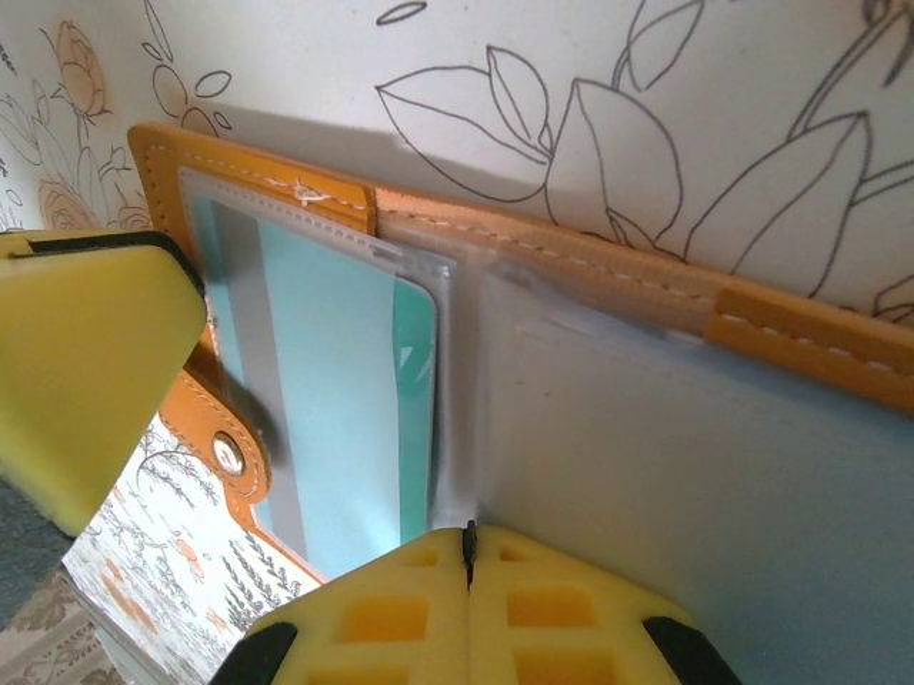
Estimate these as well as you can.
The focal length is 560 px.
Fingers up or down in cam image for the teal credit card: Up
left or right from the gripper to the teal credit card: Left
jaw tips to the teal credit card forward along the approach axis: 1.3 cm
